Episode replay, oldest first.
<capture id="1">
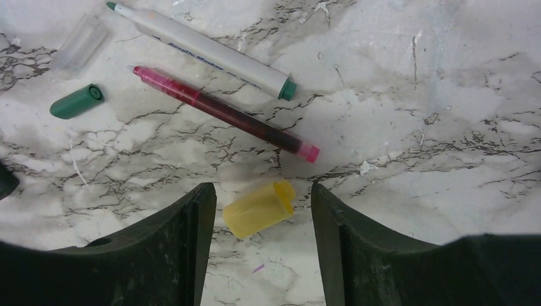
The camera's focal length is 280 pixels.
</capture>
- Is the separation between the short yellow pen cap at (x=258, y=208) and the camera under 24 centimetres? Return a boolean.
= True
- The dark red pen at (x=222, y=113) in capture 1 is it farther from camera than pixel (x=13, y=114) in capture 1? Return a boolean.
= False
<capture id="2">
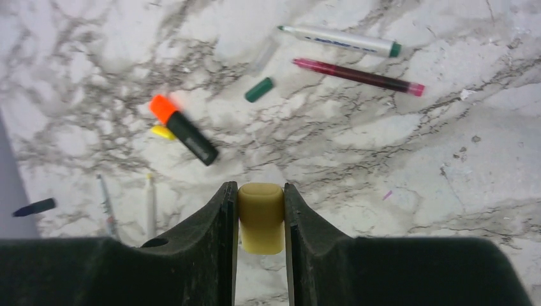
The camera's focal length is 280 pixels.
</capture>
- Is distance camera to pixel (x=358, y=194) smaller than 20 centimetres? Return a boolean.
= False
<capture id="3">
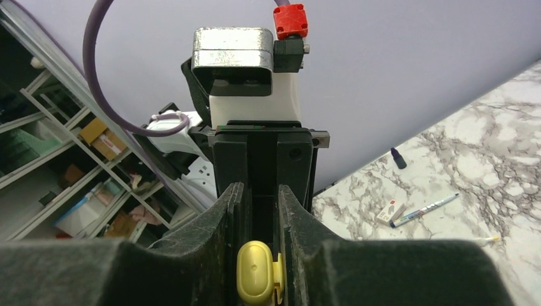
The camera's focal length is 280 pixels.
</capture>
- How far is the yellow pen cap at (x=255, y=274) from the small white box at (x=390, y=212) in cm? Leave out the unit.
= 54.4
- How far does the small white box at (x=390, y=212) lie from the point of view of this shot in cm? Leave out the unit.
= 57.0
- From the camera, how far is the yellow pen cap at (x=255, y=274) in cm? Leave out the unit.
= 9.4
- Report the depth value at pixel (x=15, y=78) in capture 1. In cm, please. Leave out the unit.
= 17.6
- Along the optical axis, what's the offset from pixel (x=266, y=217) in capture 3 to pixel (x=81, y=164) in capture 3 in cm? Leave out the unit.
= 215.6
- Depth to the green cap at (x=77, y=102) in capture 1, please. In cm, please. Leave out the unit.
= 16.6
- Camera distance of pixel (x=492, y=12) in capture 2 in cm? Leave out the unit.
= 20.1
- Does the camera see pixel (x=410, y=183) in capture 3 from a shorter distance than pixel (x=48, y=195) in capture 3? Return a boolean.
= True
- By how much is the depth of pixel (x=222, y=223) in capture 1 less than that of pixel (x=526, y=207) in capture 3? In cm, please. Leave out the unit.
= 23.0
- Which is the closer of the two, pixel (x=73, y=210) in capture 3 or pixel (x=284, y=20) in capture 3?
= pixel (x=284, y=20) in capture 3
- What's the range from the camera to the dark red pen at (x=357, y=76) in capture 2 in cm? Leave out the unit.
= 24.0
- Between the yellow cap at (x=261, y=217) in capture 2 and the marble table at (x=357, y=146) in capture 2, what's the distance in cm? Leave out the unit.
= 15.6
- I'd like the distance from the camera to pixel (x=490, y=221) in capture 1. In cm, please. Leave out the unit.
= 16.4
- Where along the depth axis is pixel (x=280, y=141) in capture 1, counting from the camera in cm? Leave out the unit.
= 15.8
